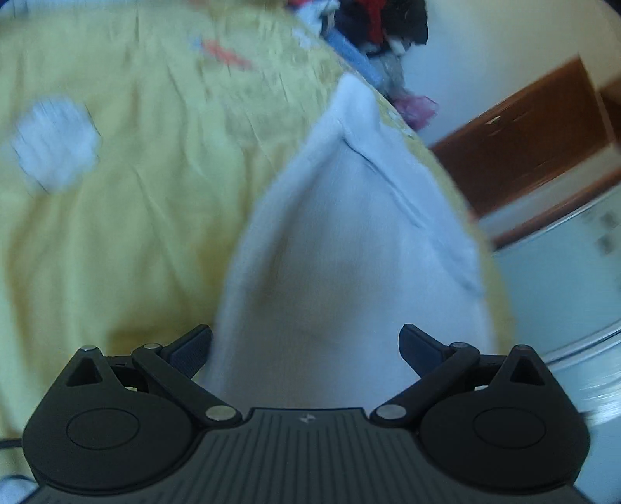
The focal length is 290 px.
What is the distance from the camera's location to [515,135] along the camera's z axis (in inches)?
73.56

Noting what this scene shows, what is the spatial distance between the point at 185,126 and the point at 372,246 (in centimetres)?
20.0

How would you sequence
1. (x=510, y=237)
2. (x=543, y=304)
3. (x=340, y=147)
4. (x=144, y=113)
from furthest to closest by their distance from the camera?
1. (x=510, y=237)
2. (x=543, y=304)
3. (x=340, y=147)
4. (x=144, y=113)

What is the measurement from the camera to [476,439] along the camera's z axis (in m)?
0.045

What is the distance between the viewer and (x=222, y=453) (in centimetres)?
4.7

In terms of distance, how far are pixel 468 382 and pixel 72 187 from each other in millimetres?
202

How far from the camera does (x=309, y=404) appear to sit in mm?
164

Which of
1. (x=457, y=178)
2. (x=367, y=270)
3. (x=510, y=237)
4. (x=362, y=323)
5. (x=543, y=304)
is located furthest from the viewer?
(x=457, y=178)

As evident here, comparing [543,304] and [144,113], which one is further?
[543,304]

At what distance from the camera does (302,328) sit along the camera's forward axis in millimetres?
185

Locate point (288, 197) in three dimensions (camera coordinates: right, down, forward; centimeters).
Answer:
(-1.4, -4.8, 22.2)

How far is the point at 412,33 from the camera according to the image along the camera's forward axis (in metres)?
1.493

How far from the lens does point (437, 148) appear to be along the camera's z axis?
2.202m

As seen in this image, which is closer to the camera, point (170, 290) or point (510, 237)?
point (170, 290)

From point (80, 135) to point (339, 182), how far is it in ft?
0.773

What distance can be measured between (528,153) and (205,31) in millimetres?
2765

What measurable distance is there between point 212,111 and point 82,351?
20.4 cm

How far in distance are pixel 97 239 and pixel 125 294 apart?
3.3cm

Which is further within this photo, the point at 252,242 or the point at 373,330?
the point at 373,330

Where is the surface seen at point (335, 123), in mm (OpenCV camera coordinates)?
(35, -164, 324)

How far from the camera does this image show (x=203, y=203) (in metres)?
0.176

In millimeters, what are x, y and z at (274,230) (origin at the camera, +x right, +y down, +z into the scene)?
(-22, -20, 201)

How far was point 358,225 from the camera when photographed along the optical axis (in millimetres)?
279
